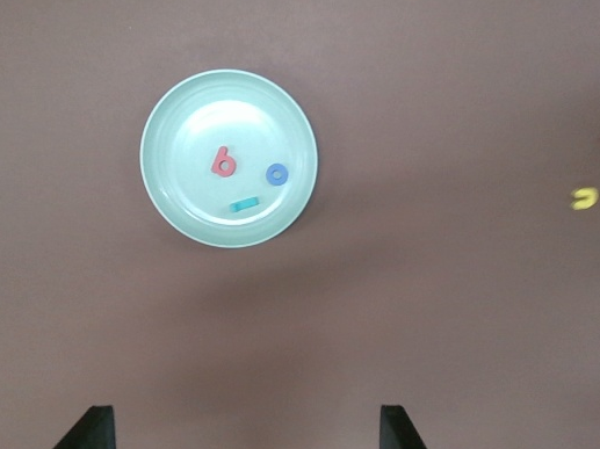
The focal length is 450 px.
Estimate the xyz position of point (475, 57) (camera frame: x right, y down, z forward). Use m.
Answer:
(0.196, -0.187, 0.520)

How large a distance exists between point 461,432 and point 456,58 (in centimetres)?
49.0

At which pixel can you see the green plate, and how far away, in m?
(167, 188), 0.513 m

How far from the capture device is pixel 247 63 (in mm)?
505

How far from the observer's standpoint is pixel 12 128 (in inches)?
19.76

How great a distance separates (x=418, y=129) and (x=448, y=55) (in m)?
0.086

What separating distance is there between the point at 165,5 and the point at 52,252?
317mm

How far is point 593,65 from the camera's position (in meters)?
0.531

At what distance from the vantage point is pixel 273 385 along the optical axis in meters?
0.592

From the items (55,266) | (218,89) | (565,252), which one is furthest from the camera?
(565,252)

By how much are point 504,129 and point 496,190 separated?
0.072 meters

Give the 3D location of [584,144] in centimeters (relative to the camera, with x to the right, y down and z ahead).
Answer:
(33.5, -9.4, 55.0)

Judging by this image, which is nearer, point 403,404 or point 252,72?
point 252,72

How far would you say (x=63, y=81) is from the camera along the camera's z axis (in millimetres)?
495

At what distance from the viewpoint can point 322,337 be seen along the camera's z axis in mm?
581

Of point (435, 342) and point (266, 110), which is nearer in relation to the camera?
point (266, 110)

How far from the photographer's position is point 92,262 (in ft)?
1.774

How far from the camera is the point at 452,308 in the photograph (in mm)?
583
